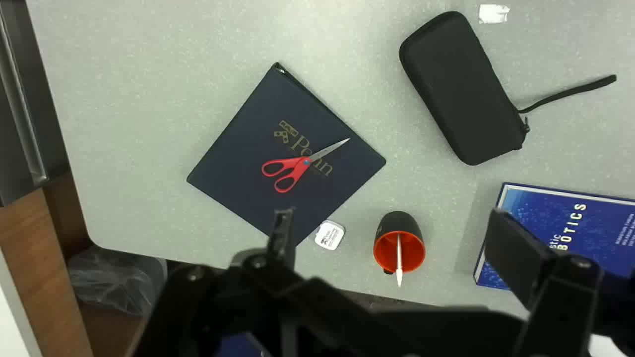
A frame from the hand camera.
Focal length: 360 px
Input: Distance of the dark binder at (282, 124) from the lens, in cm?
Output: 64.4
Input: Are the camera and the point at (251, 175) separated by more than 100 centimeters? (yes/no)
Output: no
Input: I want to know how far the pen at (399, 261) is from the camera. (Unit: cm)
Output: 65.3
